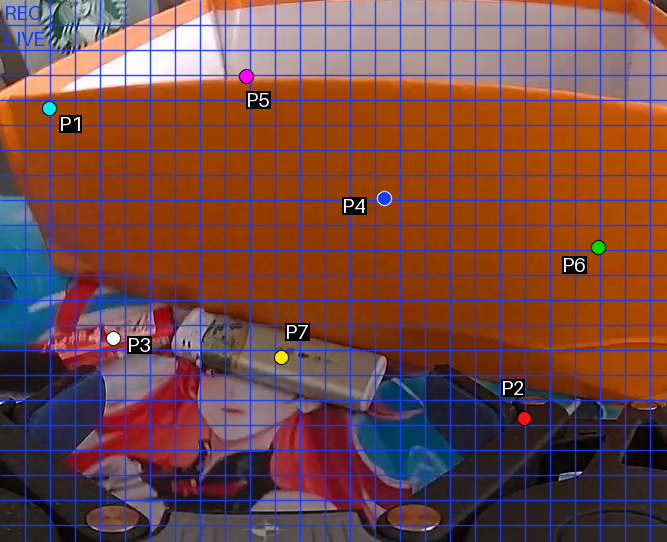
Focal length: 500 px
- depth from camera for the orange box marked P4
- about 14.1 cm
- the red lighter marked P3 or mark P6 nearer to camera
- mark P6
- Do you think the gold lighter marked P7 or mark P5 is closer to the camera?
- the gold lighter marked P7
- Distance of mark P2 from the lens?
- about 8.5 cm
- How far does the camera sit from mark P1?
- about 17.1 cm
